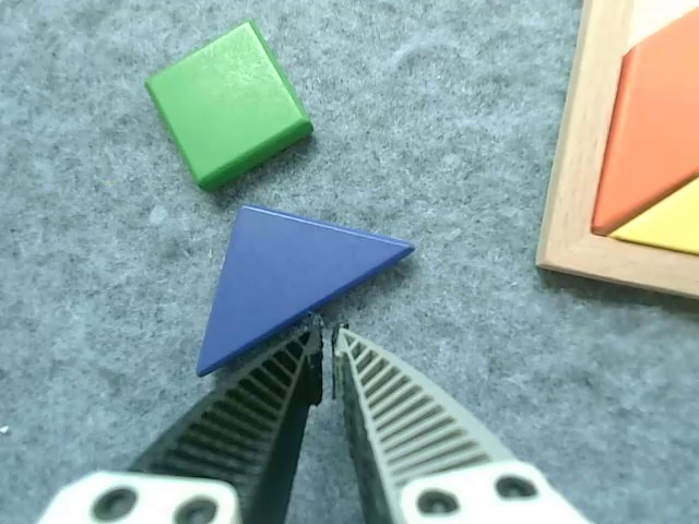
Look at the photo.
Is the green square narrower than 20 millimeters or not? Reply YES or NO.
NO
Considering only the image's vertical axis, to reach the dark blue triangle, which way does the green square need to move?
down
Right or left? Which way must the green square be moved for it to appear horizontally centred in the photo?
right
